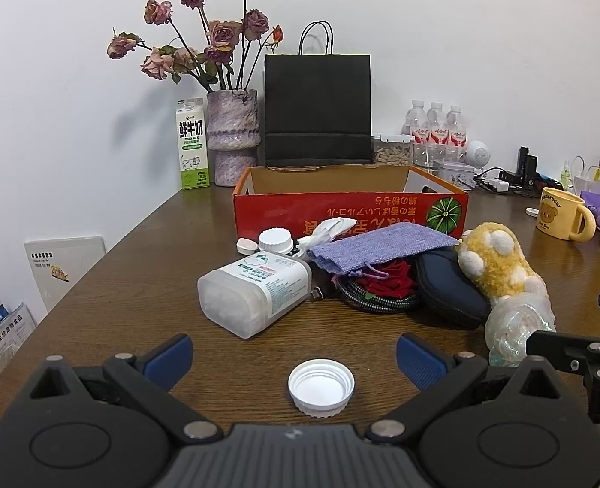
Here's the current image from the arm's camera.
Measured from the camera, the spot at [352, 40] is 73.8 cm away.
Depth-wise, the spot at [331, 142] exceeds the spot at [366, 221] by 31.9 cm.
From the viewpoint of this photo, the spot at [200, 290] is 26.3 cm away.
Along the camera's viewing axis, the spot at [168, 399] is 6.8 cm out.
The segment joining the spot at [168, 399] and the spot at [352, 40] has a length of 91.1 cm.
Looking through the camera, the spot at [370, 370] is about 21.7 cm away.
The photo places the spot at [110, 392] at a depth of 7.8 cm.
The actual distance between the spot at [200, 290] and the spot at [331, 142] is close to 57.6 cm.
